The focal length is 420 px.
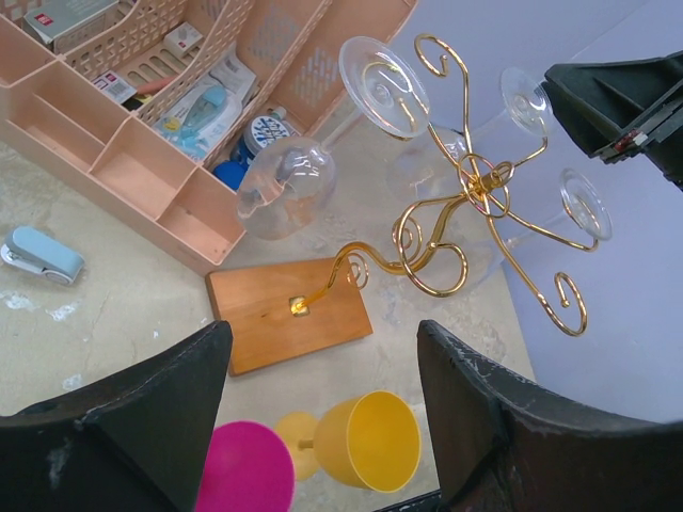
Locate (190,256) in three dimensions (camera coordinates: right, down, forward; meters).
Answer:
(-0.177, -0.004, 0.469)

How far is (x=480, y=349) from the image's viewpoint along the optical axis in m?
0.747

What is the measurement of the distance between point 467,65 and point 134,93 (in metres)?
0.634

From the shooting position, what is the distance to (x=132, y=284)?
446 mm

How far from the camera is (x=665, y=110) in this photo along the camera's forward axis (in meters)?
0.307

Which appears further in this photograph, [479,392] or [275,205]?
[275,205]

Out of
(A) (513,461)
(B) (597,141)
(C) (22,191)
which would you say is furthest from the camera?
(C) (22,191)

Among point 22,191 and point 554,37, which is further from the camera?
point 554,37

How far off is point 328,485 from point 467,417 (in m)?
0.463

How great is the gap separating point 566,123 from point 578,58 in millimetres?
625

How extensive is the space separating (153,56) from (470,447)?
642 millimetres

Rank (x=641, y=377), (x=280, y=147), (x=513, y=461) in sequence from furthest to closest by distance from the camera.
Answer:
(x=641, y=377) → (x=280, y=147) → (x=513, y=461)

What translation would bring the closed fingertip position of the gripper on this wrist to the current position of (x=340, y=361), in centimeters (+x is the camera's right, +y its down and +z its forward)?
(0.0, 11.3, 41.6)

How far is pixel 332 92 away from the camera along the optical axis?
0.612 m

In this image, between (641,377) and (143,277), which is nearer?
(143,277)

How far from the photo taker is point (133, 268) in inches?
17.85

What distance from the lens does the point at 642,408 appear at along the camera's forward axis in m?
0.690

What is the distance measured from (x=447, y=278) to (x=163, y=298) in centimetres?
49.5

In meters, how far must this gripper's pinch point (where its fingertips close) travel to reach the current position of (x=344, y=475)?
0.263

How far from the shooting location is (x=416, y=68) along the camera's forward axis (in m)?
0.827

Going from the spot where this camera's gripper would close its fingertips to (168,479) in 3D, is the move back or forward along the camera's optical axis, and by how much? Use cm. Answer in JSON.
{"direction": "back", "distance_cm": 5.5}

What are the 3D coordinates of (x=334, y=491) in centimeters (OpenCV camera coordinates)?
(-1.5, 27.6, 49.0)

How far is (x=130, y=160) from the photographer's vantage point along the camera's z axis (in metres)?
0.464

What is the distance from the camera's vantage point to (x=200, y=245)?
0.503 meters

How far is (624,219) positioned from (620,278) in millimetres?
109

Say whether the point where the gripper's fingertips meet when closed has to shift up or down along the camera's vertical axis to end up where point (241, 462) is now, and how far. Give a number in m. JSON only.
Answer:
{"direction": "down", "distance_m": 0.142}

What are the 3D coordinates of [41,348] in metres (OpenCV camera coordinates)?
(-0.283, 0.082, 0.379)
